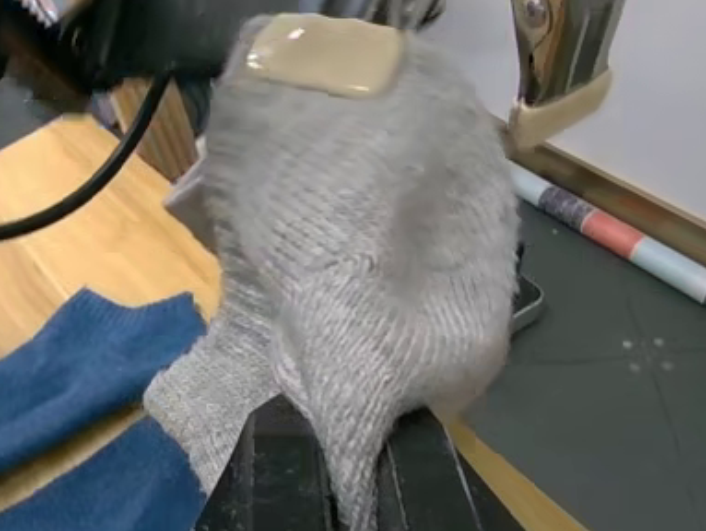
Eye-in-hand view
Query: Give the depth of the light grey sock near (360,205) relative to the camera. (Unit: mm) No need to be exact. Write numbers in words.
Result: Ninety-one millimetres
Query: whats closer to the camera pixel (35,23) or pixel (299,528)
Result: Pixel (299,528)
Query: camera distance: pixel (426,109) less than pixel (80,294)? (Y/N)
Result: Y
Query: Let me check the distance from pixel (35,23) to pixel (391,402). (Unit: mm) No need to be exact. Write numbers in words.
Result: One hundred thirty-four millimetres
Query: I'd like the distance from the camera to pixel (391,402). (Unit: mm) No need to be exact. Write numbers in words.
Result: Seventy-eight millimetres
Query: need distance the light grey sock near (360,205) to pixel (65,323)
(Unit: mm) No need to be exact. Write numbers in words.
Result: Three hundred forty-three millimetres
